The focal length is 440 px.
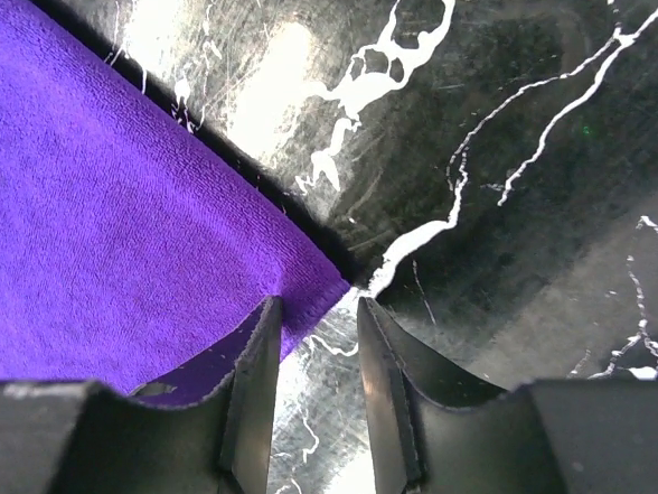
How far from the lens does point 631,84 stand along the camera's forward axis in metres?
0.107

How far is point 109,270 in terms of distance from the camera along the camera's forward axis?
0.191 metres

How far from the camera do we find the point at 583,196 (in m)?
0.119

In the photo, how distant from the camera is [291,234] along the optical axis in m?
0.149

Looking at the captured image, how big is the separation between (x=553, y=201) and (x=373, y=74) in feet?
0.204

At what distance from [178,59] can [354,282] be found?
9.6 centimetres

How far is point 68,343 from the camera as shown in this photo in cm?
21.7

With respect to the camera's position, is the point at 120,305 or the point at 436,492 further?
the point at 120,305

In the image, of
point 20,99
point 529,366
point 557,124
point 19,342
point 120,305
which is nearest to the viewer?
point 557,124

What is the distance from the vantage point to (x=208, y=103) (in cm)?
14.8

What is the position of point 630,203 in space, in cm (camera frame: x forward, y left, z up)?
(11.6, -8.0, 1.2)

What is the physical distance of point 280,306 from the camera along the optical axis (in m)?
0.150

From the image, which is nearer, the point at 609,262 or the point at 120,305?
the point at 609,262

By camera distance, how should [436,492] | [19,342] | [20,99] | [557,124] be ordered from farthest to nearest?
[19,342]
[20,99]
[557,124]
[436,492]

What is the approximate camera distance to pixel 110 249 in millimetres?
186

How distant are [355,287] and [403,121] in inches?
2.31

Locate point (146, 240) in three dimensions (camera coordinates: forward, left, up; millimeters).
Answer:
(177, 74, 3)

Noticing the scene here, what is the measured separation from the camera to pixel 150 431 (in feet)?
0.149

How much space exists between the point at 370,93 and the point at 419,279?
0.061 meters

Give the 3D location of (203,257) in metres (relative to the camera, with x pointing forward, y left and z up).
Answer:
(0.169, 0.049, -0.004)

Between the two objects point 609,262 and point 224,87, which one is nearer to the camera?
point 609,262

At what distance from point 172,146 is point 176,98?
1.7 centimetres

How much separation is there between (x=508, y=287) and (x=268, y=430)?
0.272ft
